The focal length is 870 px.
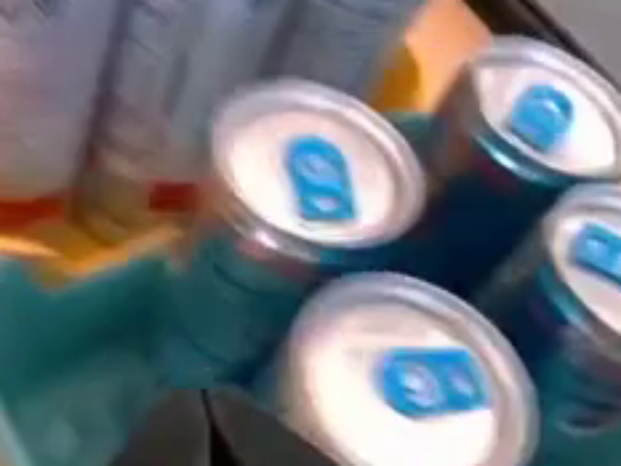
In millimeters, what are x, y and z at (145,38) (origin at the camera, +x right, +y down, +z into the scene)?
(-50, -59, 260)

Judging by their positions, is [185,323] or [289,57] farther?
[289,57]

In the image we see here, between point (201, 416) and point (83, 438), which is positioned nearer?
point (201, 416)

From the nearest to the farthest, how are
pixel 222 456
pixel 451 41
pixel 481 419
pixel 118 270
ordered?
pixel 222 456 < pixel 481 419 < pixel 118 270 < pixel 451 41

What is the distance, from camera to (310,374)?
0.593 feet

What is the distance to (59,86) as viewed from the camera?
252 millimetres

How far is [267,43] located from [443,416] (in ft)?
0.467

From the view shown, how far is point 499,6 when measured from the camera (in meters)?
0.530

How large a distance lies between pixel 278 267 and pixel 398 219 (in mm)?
30

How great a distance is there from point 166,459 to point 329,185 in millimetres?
135

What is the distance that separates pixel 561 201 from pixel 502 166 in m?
0.018

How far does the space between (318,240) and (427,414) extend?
0.045 metres

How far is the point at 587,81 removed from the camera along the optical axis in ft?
0.886

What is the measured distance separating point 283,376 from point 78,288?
0.356 feet

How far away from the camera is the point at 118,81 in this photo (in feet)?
0.893

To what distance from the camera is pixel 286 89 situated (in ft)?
0.747

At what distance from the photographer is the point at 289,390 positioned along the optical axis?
183mm

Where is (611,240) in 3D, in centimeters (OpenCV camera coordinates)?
(7.2, 0.3, 23.3)

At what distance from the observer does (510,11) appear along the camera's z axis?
526 mm

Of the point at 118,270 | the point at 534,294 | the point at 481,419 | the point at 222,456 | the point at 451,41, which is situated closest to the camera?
the point at 222,456

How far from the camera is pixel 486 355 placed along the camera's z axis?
0.645 ft

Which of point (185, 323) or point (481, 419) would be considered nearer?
point (481, 419)

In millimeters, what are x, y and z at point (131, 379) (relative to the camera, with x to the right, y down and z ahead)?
(-65, 54, 310)
